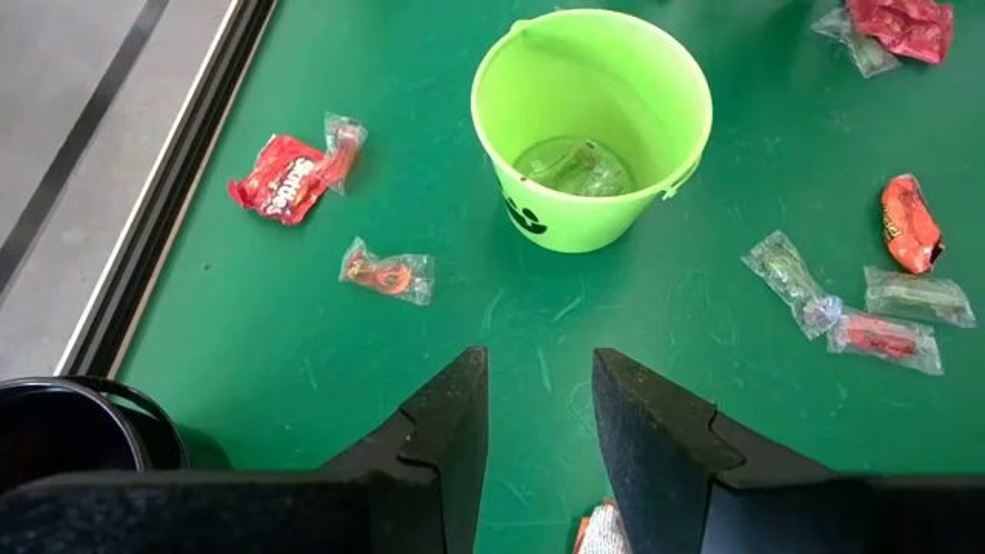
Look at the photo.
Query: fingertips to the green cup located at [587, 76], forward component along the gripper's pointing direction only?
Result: 30.5 cm
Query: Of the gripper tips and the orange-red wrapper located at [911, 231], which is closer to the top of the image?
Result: the orange-red wrapper located at [911, 231]
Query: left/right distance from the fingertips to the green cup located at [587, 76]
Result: right 5.6 cm
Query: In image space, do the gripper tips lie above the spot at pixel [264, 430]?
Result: yes
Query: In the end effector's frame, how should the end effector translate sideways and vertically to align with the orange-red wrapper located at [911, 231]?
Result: right 30.6 cm / down 3.7 cm
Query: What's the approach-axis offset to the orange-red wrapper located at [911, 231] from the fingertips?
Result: 27.1 cm
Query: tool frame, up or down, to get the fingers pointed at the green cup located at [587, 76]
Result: up
